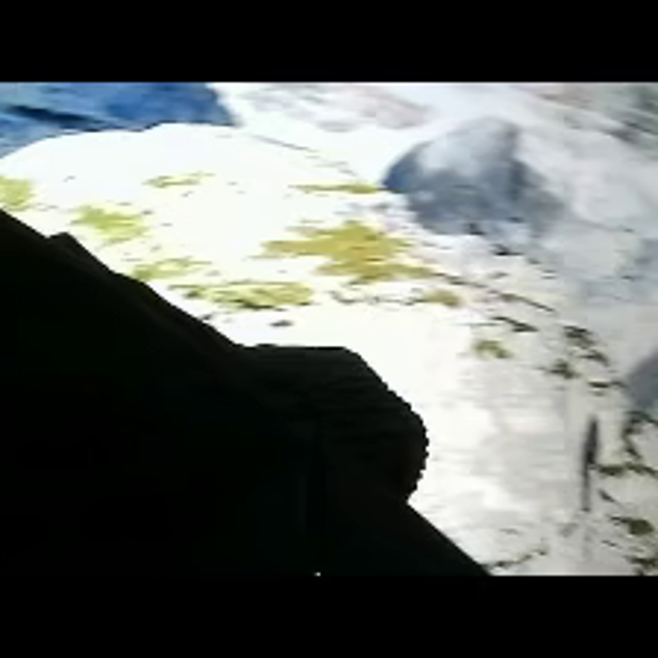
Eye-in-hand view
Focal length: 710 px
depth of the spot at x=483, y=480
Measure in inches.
Looks like 15.2 in.
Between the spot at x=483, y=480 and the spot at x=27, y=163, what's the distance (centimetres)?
~28.8 cm
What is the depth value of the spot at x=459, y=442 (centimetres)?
I'd say 38.5 cm.
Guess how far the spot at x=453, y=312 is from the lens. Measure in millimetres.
Close to 386 mm.
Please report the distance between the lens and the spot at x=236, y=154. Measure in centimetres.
Roughly 36.4 cm.
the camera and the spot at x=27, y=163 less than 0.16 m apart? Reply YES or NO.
NO
